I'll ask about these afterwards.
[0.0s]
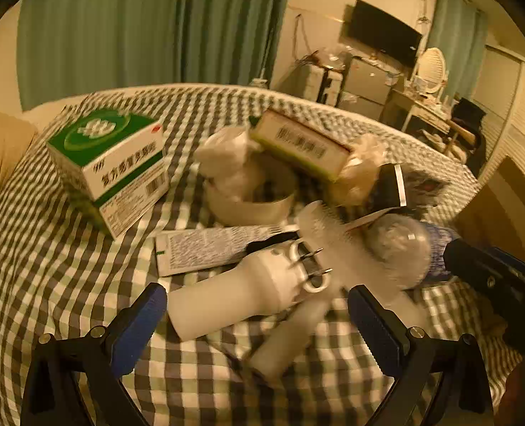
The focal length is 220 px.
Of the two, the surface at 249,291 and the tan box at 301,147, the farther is the tan box at 301,147.
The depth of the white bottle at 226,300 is 12 cm.
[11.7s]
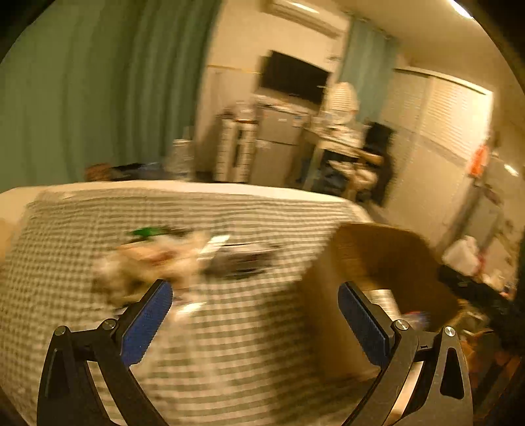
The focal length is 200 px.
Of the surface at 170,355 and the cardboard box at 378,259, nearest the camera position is the surface at 170,355.
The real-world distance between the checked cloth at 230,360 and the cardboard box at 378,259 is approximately 35 cm.
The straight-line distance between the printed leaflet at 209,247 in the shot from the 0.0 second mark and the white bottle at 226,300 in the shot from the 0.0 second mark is 5 cm.
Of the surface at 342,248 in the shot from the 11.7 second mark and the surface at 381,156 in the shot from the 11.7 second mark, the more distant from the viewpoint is the surface at 381,156 in the shot from the 11.7 second mark.
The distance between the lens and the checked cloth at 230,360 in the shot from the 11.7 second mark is 24 cm.
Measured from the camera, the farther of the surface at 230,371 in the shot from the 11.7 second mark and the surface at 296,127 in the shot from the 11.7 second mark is the surface at 296,127 in the shot from the 11.7 second mark.
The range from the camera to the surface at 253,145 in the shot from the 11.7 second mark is 168 cm.
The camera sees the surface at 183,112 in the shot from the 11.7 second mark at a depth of 173 cm.
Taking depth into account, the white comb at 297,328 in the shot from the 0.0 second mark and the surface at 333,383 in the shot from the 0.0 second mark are 5 cm apart.
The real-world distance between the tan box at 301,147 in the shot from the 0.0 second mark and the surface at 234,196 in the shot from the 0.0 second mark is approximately 7 cm.
